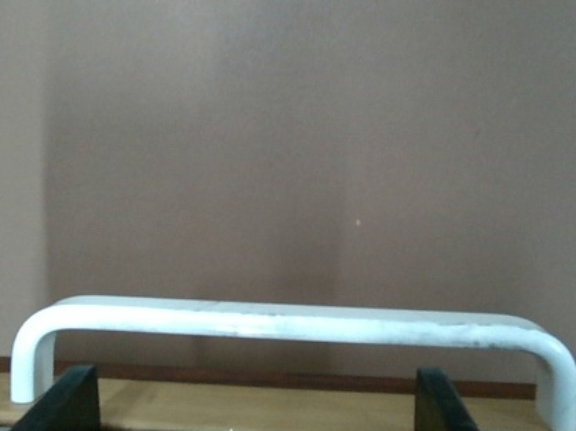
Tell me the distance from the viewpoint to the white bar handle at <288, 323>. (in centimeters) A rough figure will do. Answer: 17 cm.
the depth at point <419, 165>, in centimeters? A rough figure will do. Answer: 29 cm.
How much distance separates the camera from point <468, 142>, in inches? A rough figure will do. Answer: 11 in.
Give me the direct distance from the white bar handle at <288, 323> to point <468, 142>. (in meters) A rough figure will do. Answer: 0.17 m.
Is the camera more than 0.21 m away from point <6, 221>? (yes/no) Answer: Yes.
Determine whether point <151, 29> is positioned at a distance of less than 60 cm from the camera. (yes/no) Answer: Yes.
